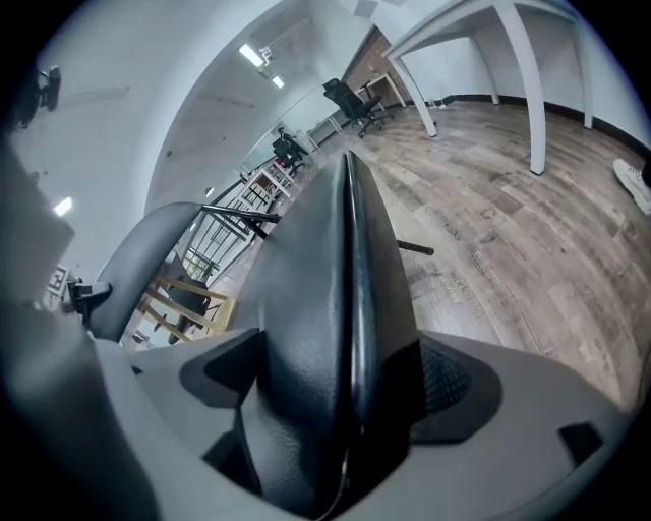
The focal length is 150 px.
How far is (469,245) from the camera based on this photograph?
430 millimetres

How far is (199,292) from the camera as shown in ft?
2.612

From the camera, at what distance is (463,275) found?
402 mm

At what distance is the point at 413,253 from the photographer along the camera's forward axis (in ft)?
1.882

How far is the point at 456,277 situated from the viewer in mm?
416
